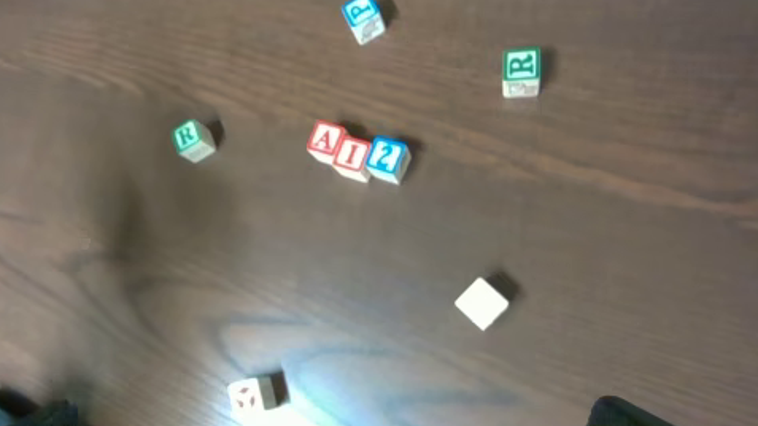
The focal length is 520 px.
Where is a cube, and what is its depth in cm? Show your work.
Location: (520, 61)
Edges: (522, 50), (522, 96)
Size in the image = 96 - 50 = 46 px
True size: about 3.8 cm
Depth = focal length * true size / size in the image = 520 * 3.8 / 46 = 43.0 cm
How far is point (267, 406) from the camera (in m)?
0.46
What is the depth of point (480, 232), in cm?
44.8
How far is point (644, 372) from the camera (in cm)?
38.8
